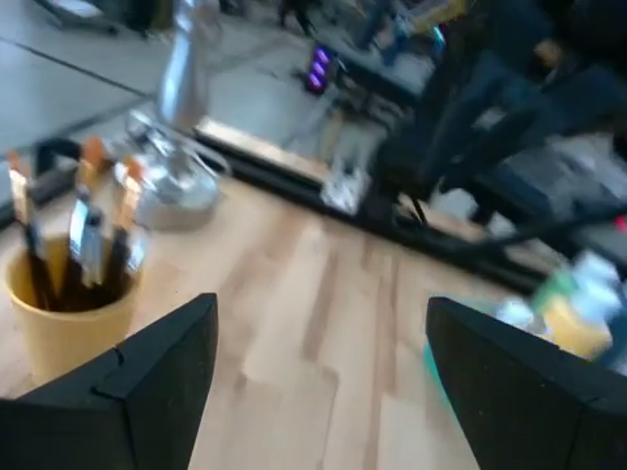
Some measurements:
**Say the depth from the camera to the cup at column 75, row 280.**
The cup at column 75, row 280 sits 279 mm from the camera.

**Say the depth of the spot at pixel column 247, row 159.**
The spot at pixel column 247, row 159 sits 677 mm from the camera.

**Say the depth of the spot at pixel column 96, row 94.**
The spot at pixel column 96, row 94 sits 2702 mm from the camera.

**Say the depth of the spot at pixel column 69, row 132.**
The spot at pixel column 69, row 132 sits 2222 mm from the camera.

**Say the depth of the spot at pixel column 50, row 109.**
The spot at pixel column 50, row 109 sits 2363 mm from the camera.

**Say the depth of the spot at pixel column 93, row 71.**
The spot at pixel column 93, row 71 sits 2964 mm from the camera.

